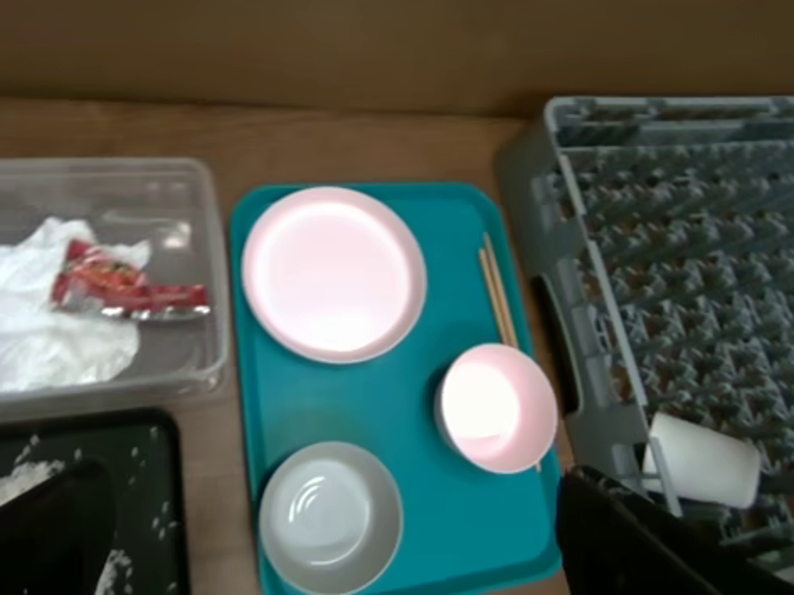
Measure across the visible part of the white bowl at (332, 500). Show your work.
True size ≈ 12.1 cm
Edges: (259, 518), (402, 518)
Apparent size = 402 − 259 = 143 px
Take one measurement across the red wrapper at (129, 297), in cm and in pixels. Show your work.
True size ≈ 11.3 cm
Edges: (62, 271), (184, 318)
Apparent size = √((184 − 62)² + (318 − 271)²) = 131 px
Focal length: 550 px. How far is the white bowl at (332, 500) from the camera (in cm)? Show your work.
Depth = focal length × true size ÷ apparent size = 550 × 12.1 ÷ 143 = 46.5 cm
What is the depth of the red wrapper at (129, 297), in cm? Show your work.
Depth = focal length × true size ÷ apparent size = 550 × 11.3 ÷ 131 = 47.4 cm
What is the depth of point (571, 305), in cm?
56.1
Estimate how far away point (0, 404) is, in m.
0.40
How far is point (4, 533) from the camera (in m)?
0.07
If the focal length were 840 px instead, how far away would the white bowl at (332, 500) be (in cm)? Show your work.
Depth = focal length × true size ÷ apparent size = 840 × 12.1 ÷ 143 = 71.1 cm
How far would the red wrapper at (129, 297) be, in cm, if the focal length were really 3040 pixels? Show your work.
Depth = focal length × true size ÷ apparent size = 3040 × 11.3 ÷ 131 = 262.2 cm
